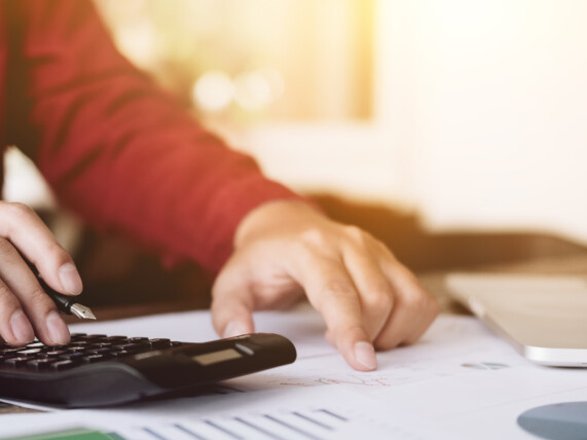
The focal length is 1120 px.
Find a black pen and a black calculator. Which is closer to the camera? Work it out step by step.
Black pen: pixel (62, 298), depth ≈ 54.4 cm
Black calculator: pixel (106, 367), depth ≈ 45.0 cm
Comparison: 45.0 < 54.4
Closer to the camera: black calculator
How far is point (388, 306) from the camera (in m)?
0.587
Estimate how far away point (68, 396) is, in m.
0.459
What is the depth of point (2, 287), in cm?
51.1
